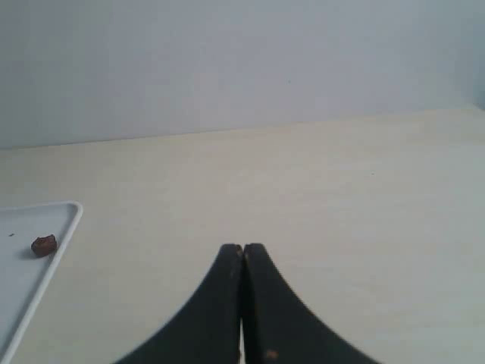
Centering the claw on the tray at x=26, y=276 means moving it 227mm left and 175mm down.
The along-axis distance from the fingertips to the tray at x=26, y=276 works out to 237mm.
